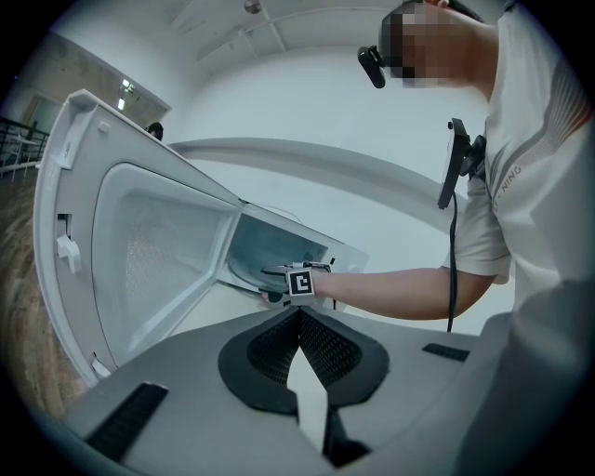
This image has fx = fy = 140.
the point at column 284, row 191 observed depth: 88.4 centimeters
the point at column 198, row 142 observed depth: 113.7 centimeters
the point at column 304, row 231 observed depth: 40.7 centimeters
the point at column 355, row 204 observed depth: 74.6 centimeters
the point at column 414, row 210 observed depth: 64.3 centimeters
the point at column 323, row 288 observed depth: 28.8 centimeters
